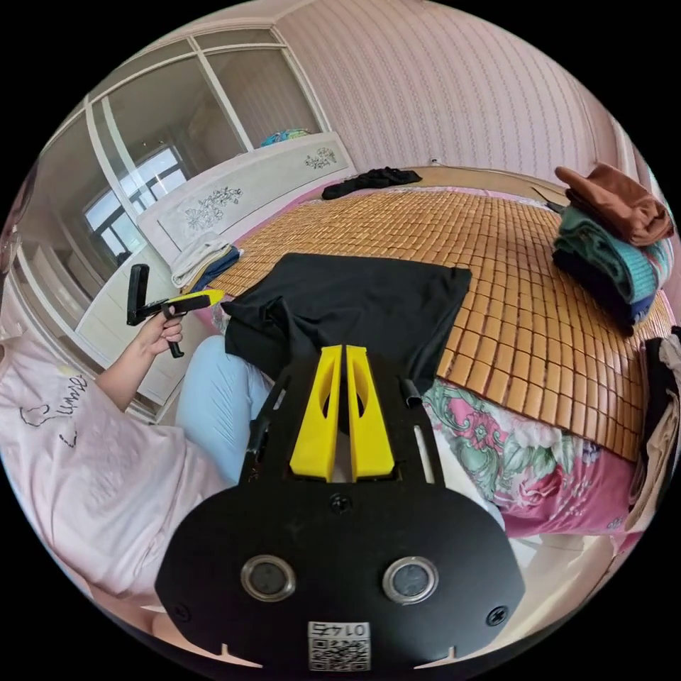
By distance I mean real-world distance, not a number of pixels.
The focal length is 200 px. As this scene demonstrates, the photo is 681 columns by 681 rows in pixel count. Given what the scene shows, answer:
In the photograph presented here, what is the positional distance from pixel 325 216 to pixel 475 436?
3.414ft

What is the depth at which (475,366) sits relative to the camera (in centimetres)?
24.3

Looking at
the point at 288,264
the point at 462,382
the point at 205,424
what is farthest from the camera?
the point at 288,264

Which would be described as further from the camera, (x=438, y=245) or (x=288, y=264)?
(x=288, y=264)

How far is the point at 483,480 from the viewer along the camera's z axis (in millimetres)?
182

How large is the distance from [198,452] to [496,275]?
715 millimetres

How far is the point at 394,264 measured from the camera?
0.396 meters

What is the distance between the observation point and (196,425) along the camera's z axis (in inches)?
17.38

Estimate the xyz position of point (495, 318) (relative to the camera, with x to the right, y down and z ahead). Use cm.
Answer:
(26.3, -4.7, 27.3)

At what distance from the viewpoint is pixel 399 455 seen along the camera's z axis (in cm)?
6.0

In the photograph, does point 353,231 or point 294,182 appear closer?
point 353,231

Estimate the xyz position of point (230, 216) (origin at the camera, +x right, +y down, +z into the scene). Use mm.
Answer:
(-776, -938, 1145)

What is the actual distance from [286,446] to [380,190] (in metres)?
1.379

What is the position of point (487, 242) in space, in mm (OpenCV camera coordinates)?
(393, -273, 398)

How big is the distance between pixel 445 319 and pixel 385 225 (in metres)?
0.513

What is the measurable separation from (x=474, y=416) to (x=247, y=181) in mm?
1828

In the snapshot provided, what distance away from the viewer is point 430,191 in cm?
76.9

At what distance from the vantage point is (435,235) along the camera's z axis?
493mm

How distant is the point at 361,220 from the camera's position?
0.702 m

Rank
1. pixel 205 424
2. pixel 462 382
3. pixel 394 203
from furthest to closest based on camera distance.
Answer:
pixel 394 203
pixel 205 424
pixel 462 382

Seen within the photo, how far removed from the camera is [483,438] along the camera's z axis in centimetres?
19.6

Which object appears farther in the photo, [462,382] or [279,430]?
[462,382]

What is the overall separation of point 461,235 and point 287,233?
78.3 cm
